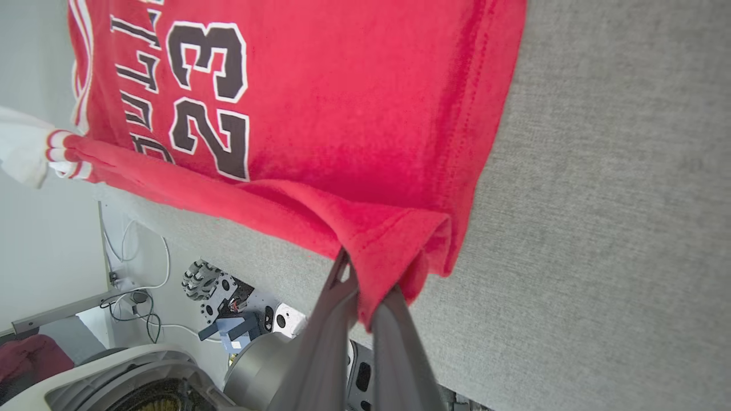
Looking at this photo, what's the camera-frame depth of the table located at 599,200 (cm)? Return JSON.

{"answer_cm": 10.2}

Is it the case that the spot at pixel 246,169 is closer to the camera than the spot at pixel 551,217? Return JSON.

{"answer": false}

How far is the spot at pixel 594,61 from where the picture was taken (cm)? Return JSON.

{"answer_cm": 9.3}

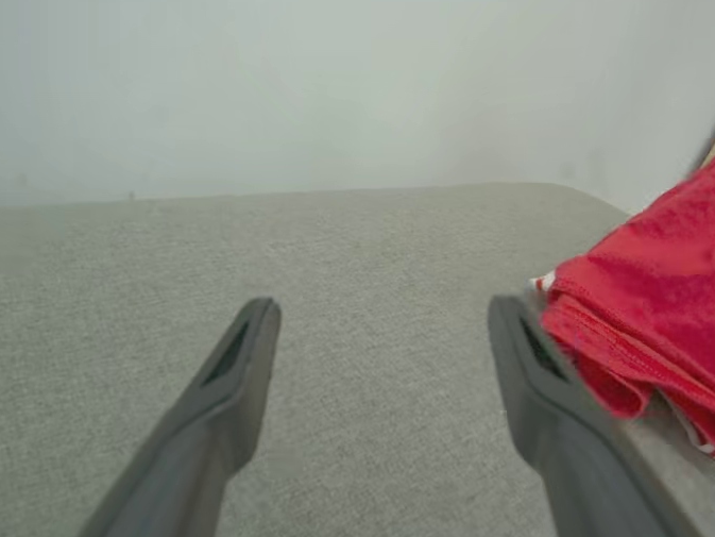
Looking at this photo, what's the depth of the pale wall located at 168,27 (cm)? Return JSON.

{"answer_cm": 44.7}

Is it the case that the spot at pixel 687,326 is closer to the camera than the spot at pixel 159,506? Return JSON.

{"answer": false}

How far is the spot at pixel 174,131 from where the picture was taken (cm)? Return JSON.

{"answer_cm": 50.2}

